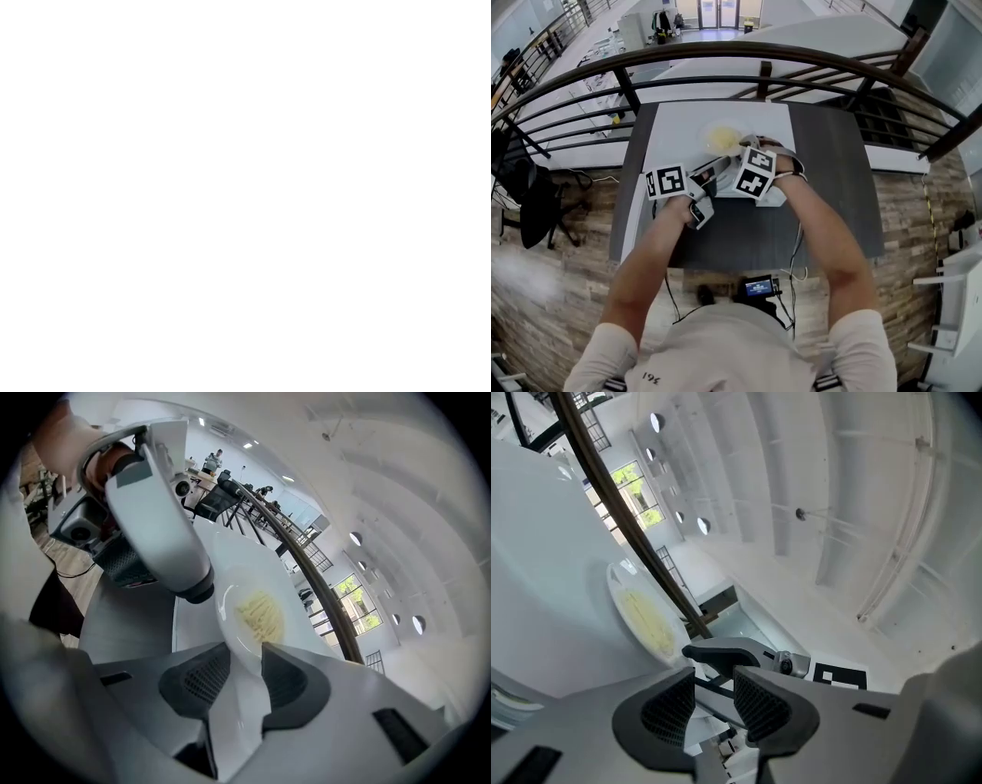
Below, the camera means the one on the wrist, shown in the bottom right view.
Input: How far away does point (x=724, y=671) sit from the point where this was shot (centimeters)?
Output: In camera coordinates, point (x=724, y=671) has a depth of 17.3 centimeters.
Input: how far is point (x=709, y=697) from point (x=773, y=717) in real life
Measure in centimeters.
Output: From point (x=773, y=717) to point (x=709, y=697) it is 10.0 centimeters.
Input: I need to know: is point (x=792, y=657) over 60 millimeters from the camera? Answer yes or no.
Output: Yes
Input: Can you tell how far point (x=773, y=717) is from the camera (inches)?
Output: The camera sees point (x=773, y=717) at a depth of 2.3 inches.
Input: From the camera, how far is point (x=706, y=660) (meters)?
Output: In camera coordinates, point (x=706, y=660) has a depth of 0.165 meters.
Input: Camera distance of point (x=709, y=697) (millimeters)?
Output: In this image, the depth of point (x=709, y=697) is roughly 128 millimeters.
